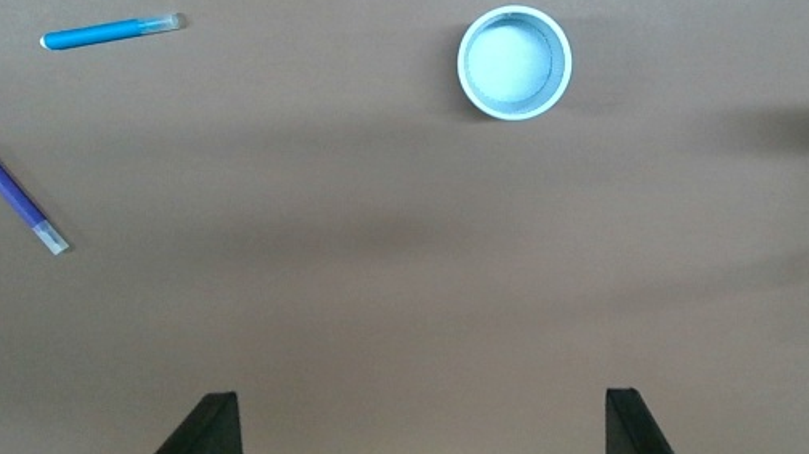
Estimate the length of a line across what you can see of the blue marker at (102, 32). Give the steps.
Actual size ≈ 13.6 cm
Opposite edges: (40, 43), (180, 20)
Size in the image = sqrt((180 - 40)^2 + (43 - 20)^2) = 142 px
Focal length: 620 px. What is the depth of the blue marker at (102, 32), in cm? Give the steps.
Distance = focal length * actual size / size in the image = 620 * 13.6 / 142 = 59.4 cm
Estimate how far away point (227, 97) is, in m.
0.602
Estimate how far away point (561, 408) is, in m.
0.667
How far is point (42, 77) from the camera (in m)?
0.603
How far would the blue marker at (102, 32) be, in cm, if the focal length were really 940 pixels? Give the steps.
Distance = focal length * actual size / size in the image = 940 * 13.6 / 142 = 90.0 cm
